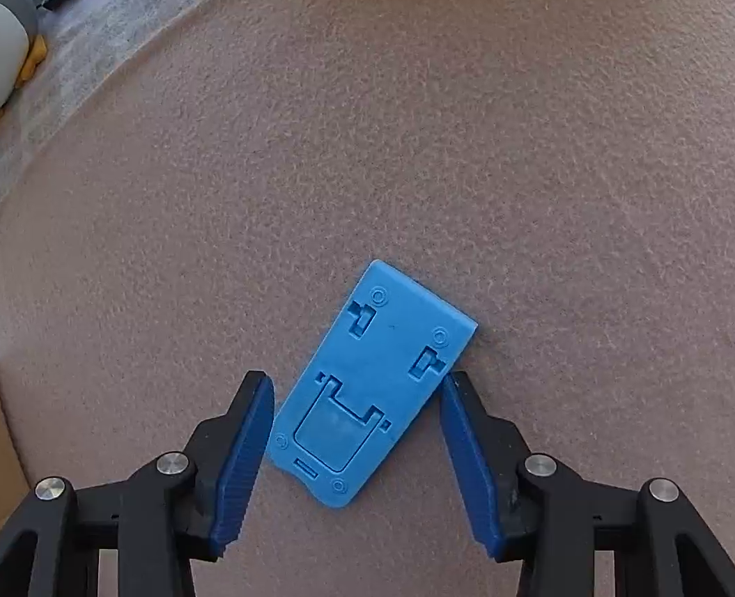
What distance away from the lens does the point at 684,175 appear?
0.108 metres

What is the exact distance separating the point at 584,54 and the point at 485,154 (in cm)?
5.4

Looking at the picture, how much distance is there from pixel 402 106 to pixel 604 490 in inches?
4.94

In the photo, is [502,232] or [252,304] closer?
[502,232]

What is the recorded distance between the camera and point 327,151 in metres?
0.140

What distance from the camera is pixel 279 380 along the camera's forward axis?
0.142 m

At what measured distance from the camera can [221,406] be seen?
148 mm

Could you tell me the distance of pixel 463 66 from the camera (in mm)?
128

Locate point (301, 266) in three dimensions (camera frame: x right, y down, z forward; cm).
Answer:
(-2.2, -1.1, 14.1)

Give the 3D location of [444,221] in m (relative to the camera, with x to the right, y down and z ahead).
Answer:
(0.024, -0.023, 0.129)

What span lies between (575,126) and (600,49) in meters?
0.034

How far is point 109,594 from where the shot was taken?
16.8cm

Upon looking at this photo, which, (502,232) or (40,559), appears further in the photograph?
(502,232)

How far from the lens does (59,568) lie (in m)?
0.047

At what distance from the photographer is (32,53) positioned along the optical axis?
0.197m

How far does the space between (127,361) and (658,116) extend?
0.223m

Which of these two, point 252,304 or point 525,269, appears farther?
point 252,304

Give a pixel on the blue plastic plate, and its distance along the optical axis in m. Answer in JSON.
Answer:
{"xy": [370, 389], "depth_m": 0.127}
